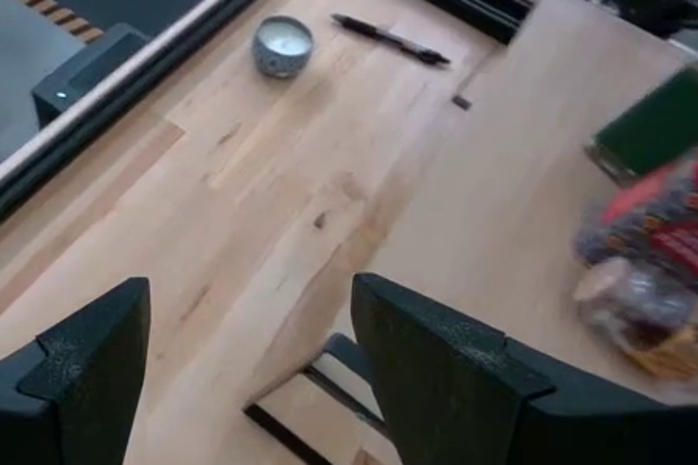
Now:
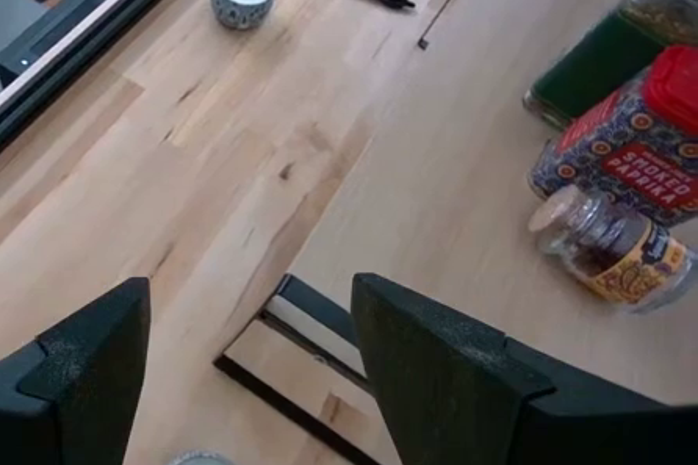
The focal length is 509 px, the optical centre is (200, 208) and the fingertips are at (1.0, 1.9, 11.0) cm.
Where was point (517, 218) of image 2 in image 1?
[561, 285]
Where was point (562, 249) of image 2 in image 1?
[608, 322]
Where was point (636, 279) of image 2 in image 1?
[687, 358]
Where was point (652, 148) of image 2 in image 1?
out of view
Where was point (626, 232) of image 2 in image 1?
[677, 309]
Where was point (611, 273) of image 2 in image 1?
[661, 349]
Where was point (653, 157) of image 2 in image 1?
out of view
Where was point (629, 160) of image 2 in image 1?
[679, 236]
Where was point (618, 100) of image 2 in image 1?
[668, 177]
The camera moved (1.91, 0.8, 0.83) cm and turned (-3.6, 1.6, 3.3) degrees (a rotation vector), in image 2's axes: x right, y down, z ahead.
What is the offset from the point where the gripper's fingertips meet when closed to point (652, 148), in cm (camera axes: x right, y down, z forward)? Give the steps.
In image 1: out of view, so can't triangulate
Estimated depth ≈ 23.0 cm
Right of the camera ≈ 20.8 cm
Down from the camera ≈ -2.7 cm
Offset = (right, down, depth) − fingertips = (20.8, -2.7, 23.0) − (1.0, 1.9, 11.0) = (19.8, -4.6, 12.0) cm
Between the fingers? no
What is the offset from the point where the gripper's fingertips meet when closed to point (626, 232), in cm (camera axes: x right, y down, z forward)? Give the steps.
In image 1: (677, 309)
Lens distortion: small
Corrected for the turn = (677, 309) rotated by (3.6, -1.6, -3.3) degrees = (651, 248)
Parallax in x = 651 − 626 = 25 px
Pixels from centre = 651 − 200 = 451 px
Depth = (focal length × move right − pixels from centre × move ahead) / parallax = (509 × 1.91 − 451 × 0.83) / 25 = (972.19 − 374.33) / 25 = 597.86 / 25 = 23.9 cm
Right of the camera ≈ 20.4 cm
Down from the camera ≈ 1.2 cm
Offset = (right, down, depth) − fingertips = (20.4, 1.2, 23.9) − (1.0, 1.9, 11.0) = (19.4, -0.7, 12.9) cm
Between the fingers? no
